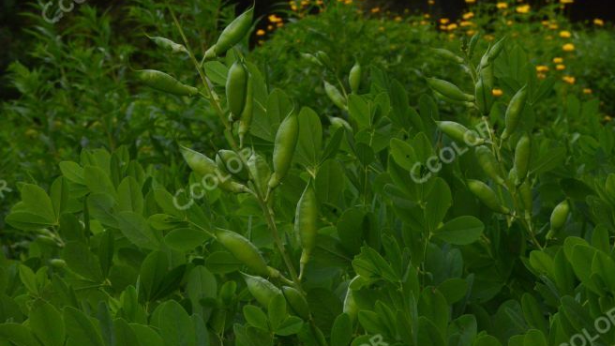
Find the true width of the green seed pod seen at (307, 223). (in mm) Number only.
12

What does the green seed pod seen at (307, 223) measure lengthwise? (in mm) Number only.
50

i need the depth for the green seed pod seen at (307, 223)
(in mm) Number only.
662

